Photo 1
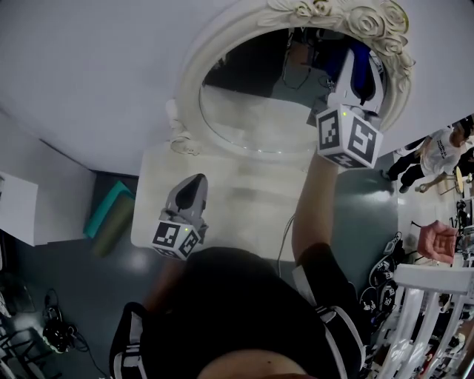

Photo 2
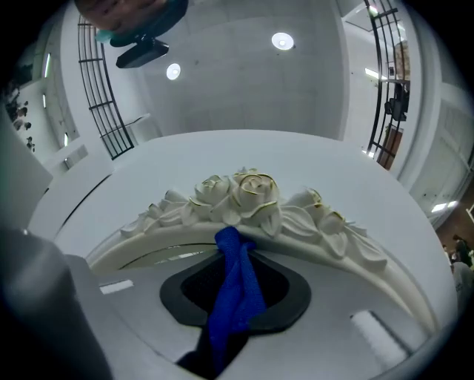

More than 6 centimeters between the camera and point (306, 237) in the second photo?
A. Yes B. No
A.
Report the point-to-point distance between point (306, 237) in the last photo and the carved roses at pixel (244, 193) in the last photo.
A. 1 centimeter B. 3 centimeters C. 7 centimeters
C.
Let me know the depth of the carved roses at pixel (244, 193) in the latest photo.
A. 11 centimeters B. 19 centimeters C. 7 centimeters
A.
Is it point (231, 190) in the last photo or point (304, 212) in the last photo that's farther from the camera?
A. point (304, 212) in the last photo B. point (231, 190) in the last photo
B.
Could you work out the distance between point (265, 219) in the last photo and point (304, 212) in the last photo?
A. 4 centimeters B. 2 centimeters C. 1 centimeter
A.
